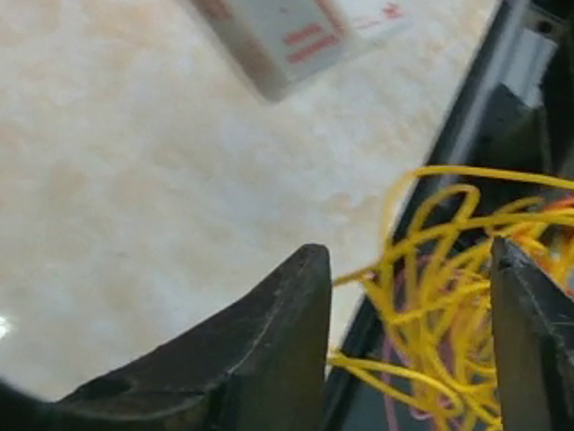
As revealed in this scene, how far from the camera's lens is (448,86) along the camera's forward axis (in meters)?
0.569

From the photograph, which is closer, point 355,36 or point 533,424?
point 533,424

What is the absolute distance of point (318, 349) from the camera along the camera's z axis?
0.125 m

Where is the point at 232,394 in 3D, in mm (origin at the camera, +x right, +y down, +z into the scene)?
(-5, 18, 74)

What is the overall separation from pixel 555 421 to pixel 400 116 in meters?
0.455

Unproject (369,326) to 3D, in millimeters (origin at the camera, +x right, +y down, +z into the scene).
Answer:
(51, 67, 421)

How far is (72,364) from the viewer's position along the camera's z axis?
1.053ft

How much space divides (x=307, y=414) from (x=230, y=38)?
35.6 centimetres

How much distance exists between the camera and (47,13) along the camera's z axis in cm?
38.3

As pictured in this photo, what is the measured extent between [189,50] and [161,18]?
2.5 centimetres

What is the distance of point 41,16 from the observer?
14.99 inches

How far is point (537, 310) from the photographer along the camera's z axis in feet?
0.319

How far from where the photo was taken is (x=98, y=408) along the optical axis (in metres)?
0.069

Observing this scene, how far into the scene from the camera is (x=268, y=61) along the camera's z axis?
0.430 metres

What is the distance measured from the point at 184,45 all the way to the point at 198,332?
0.352 m

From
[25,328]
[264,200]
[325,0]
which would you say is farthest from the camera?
[325,0]

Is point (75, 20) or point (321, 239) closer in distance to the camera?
point (75, 20)

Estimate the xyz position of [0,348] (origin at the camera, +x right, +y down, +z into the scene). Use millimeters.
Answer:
(-114, 53, 309)

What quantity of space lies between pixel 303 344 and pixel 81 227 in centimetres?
25.8

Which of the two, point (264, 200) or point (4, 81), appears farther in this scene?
point (264, 200)

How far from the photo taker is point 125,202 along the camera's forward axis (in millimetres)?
365

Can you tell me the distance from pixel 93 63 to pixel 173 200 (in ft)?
0.280

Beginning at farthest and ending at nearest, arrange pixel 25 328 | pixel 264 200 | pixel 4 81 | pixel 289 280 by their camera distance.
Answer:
pixel 264 200, pixel 4 81, pixel 25 328, pixel 289 280
